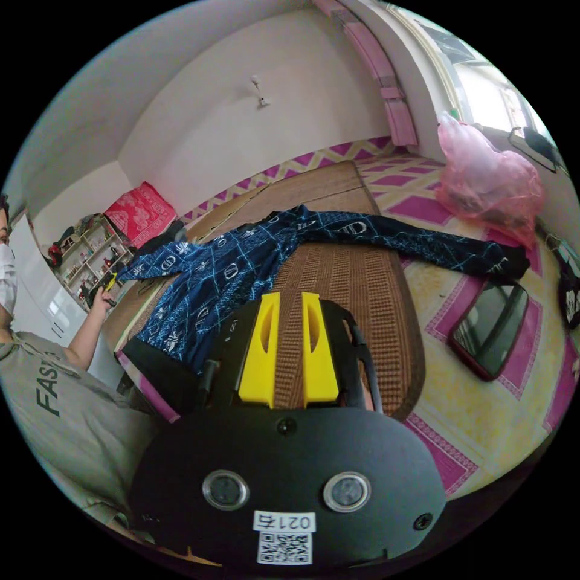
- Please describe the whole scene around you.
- You are in a room with pale walls, where a dark blue patterned garment lies spread on a brown woven mat over a yellow and purple patterned floor covering. A person in a mask and a greyish shirt is on the left, near a shelf of small items and a red patterned cloth. On the right are a pinkish plastic bag, a dark shiny flat object with rounded corners and a bright window, with a pink curtain nearby.
- What distance is the blue shirt @ (241, 266) from the camera at, in centimeters?
- 47.5 cm.
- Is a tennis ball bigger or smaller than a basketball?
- A tennis ball is smaller than a basketball.
- distance from camera to the sleeve @ (154, 264), in centimeters?
- 66.9 cm.
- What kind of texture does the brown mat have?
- The brown mat has a woven texture with a grid of small rectangular pieces.
- Estimate how far from the lens the surface at (412, 241) is. [centimeters]
- 29.1 cm.
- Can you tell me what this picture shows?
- It shows a dark blue patterned long-sleeved garment spread out on a brown woven mat, with your yellow-tipped gripper in front of it and a person wearing a mask off to the left.
